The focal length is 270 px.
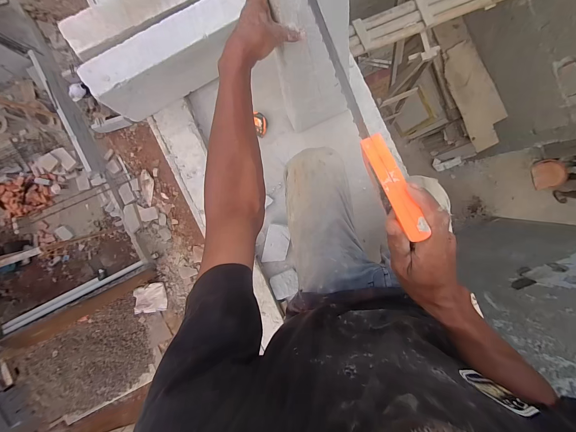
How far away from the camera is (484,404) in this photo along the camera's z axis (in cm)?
24.0

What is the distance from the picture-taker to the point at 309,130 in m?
0.824

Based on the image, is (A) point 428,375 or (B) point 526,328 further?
(B) point 526,328

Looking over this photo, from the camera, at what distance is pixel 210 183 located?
33.8cm

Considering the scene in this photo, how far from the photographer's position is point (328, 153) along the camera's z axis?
53.8 cm

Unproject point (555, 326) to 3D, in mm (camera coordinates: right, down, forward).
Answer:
(1967, 812, 1929)

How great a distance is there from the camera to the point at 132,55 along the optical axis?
0.588 m

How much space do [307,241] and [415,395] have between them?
1.118 ft

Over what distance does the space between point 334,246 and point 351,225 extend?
6.5 cm

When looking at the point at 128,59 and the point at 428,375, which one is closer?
the point at 428,375

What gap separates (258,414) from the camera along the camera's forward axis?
0.204 metres

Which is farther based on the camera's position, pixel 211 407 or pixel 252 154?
pixel 252 154

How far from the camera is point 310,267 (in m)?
0.549

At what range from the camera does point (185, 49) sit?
612 millimetres

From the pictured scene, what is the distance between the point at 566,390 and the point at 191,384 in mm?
2248

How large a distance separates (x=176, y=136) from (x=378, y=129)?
619 mm

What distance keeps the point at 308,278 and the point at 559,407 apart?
1.252ft

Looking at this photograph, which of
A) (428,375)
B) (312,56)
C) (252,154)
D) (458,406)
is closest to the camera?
(458,406)

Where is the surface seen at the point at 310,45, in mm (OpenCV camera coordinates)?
(41, -299, 466)

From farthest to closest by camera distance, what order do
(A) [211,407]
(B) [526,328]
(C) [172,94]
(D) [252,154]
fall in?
(B) [526,328], (C) [172,94], (D) [252,154], (A) [211,407]

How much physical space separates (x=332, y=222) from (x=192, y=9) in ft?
1.885

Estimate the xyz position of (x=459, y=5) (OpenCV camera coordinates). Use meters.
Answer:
(1.321, -1.613, 2.008)

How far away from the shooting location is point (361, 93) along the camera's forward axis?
809mm
